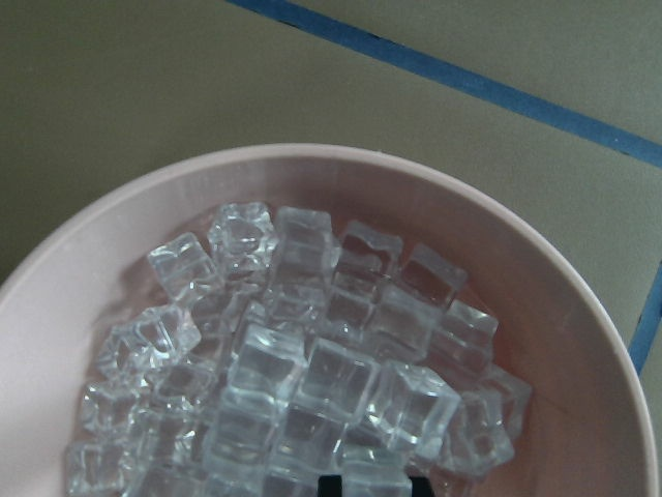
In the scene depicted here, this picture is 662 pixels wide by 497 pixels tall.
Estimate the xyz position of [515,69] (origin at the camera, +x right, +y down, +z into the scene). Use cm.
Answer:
(8.6, -8.3, 22.5)

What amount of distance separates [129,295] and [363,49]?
150 mm

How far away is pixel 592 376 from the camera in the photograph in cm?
14.9

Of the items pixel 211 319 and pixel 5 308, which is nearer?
pixel 5 308

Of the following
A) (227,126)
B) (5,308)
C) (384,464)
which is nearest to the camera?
(5,308)

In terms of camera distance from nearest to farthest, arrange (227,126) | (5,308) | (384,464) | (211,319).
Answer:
(5,308) < (384,464) < (211,319) < (227,126)

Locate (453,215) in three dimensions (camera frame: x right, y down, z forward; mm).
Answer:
(37, -9, 146)

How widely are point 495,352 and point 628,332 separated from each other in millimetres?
92

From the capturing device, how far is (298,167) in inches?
5.40

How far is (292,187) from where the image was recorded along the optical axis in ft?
0.519

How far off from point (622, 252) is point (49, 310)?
242 mm

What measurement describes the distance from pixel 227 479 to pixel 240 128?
149mm

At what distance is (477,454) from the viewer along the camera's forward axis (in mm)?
171

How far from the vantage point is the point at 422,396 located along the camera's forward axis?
16.9 cm

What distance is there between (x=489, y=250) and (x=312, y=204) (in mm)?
63

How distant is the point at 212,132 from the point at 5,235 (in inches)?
4.27

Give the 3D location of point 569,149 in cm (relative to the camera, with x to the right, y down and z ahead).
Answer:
(11.3, -4.6, 22.7)

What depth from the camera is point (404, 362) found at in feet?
0.576

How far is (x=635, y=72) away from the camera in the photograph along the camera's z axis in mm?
227

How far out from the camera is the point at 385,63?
22.4 cm

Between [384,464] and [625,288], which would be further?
[625,288]

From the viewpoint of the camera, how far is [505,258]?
0.496ft

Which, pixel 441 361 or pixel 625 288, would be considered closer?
pixel 441 361
